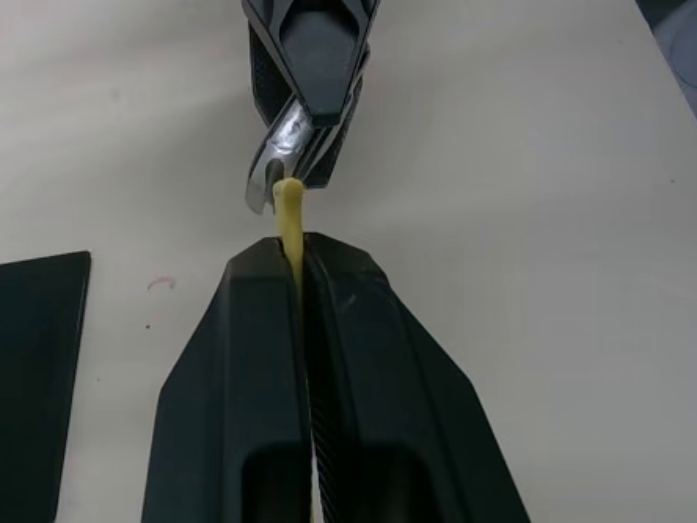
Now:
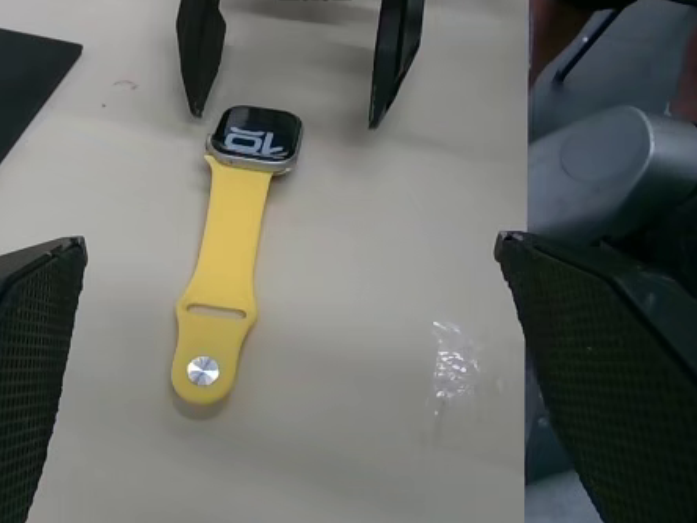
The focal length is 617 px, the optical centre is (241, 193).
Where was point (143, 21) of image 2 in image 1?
[141, 181]
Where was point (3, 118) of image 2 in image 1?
[40, 401]
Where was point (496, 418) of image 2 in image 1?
out of view
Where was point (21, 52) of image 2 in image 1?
[22, 293]
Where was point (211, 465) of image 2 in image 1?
out of view
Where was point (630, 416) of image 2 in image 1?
on the gripper
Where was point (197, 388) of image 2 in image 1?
out of view
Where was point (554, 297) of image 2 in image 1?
on the gripper
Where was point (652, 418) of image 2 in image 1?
on the gripper
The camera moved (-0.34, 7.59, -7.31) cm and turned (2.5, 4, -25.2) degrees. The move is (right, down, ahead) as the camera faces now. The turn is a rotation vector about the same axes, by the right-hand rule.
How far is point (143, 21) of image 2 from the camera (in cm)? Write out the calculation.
In image 1: (141, 181)
Lens distortion: small
Corrected for the turn = (141, 181) rotated by (-2.5, -4, 25.2) degrees = (107, 156)
Shift in y = 156 - 21 = 135 px
Pixels from centre = 156 - 193 = -37 px
Depth = (focal length * move down - pixels from centre * move ahead) / shift = (617 * 7.59 - (-37) * (-7.31)) / 135 = (4683.03 - 270.47) / 135 = 4412.56 / 135 = 32.7 cm
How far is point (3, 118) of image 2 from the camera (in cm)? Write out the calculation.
In image 1: (40, 401)
Lens distortion: small
Corrected for the turn = (40, 401) rotated by (-2.5, -4, 25.2) degrees = (-90, 317)
Shift in y = 317 - 118 = 199 px
Pixels from centre = 317 - 193 = 124 px
Depth = (focal length * move down - pixels from centre * move ahead) / shift = (617 * 7.59 - 124 * (-7.31)) / 199 = (4683.03 - (-906.44)) / 199 = 5589.47 / 199 = 28.1 cm
